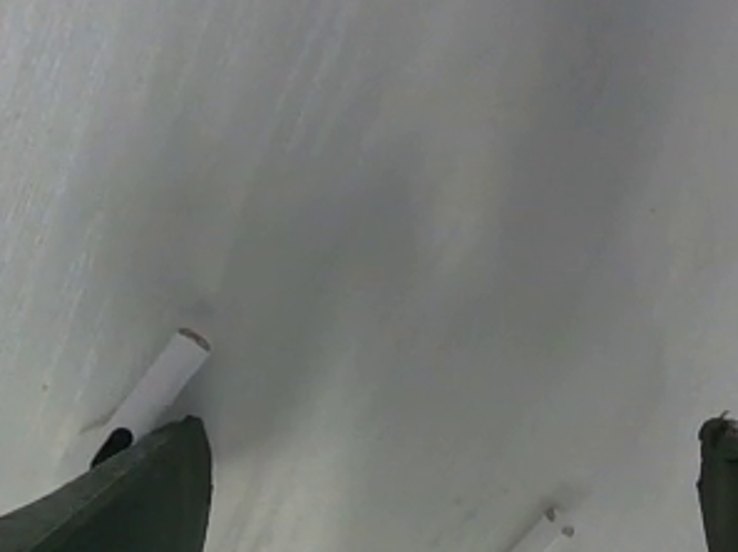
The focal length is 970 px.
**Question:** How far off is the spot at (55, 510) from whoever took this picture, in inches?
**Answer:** approx. 4.2 in

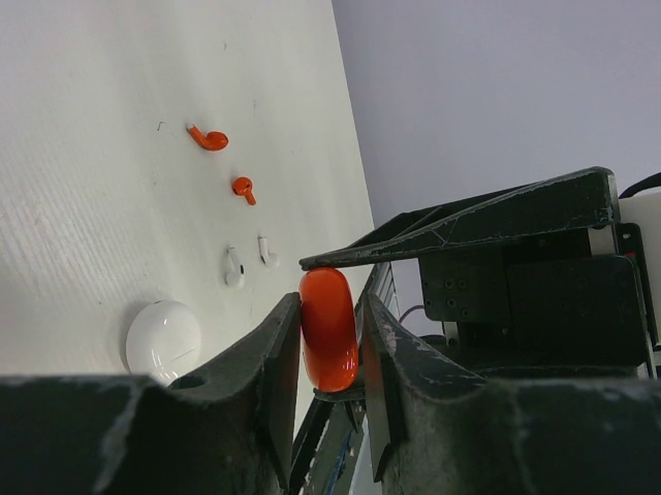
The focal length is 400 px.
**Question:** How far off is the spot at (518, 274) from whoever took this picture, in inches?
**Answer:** approx. 7.0 in

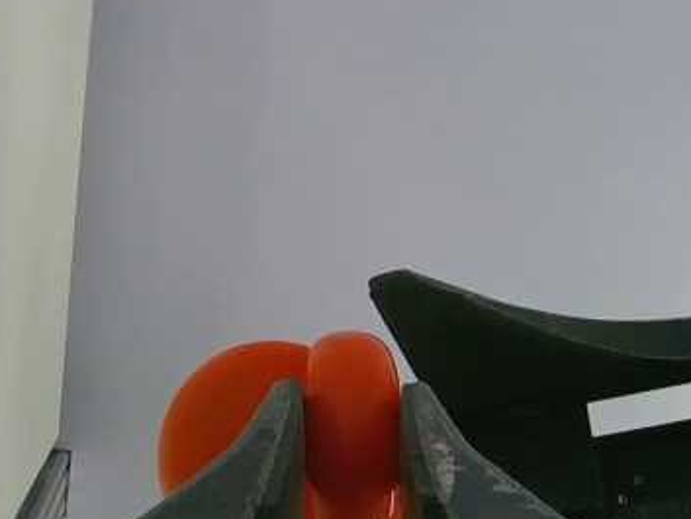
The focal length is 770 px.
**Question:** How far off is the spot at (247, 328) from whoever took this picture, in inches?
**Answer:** approx. 32.7 in

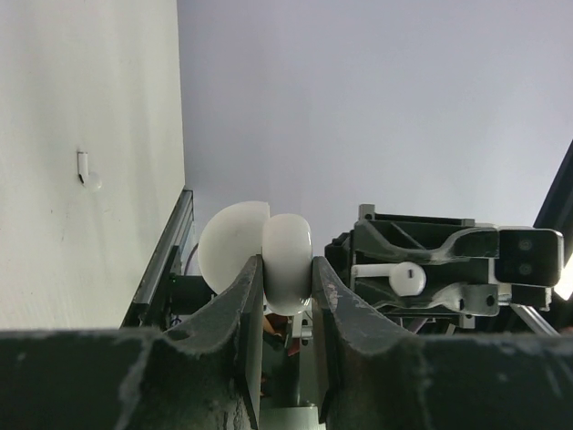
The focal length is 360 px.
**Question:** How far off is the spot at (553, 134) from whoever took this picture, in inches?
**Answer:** approx. 32.5 in

